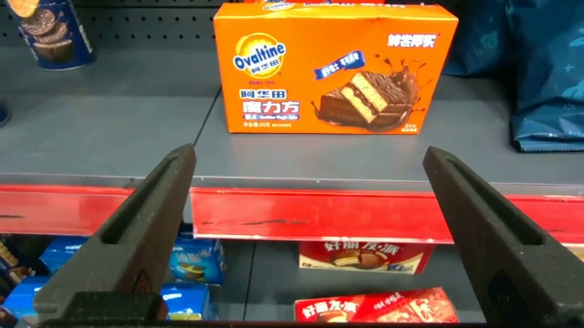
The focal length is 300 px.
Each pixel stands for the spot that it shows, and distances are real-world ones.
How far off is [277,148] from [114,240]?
0.624ft

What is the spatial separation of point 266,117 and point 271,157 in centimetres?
4.1

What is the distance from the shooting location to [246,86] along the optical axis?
25.5 cm

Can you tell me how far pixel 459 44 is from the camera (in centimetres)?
38.9

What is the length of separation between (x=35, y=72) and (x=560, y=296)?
0.53m

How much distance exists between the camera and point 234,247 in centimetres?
64.2

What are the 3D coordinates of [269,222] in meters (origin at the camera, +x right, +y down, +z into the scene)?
(-0.017, 0.047, 0.238)

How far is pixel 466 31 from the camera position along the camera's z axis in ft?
1.24

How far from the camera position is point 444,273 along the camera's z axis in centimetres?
60.8

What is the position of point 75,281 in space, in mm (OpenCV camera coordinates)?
(-47, 25, 64)

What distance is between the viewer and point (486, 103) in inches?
13.10

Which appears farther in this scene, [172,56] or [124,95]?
[172,56]

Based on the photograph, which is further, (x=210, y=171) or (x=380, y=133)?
(x=380, y=133)

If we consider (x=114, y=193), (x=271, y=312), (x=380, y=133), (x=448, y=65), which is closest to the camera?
(x=114, y=193)

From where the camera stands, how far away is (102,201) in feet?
0.76

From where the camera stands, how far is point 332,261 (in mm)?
609

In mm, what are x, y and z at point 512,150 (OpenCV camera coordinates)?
(199, -12, 265)

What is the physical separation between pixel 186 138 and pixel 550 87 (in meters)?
0.33

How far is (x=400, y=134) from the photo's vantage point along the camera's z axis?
0.28 meters

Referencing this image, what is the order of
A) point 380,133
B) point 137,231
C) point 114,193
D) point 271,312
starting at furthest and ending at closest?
point 271,312, point 380,133, point 114,193, point 137,231

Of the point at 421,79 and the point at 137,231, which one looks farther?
the point at 421,79

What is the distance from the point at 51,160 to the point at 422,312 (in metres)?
0.52

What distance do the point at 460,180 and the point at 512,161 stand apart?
201 millimetres
